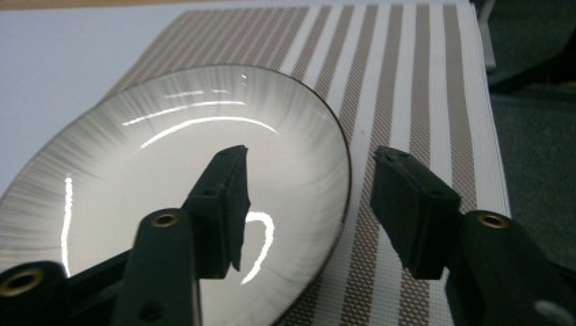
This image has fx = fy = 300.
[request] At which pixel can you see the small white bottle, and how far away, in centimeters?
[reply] Can't see any small white bottle.
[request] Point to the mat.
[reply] (408,82)
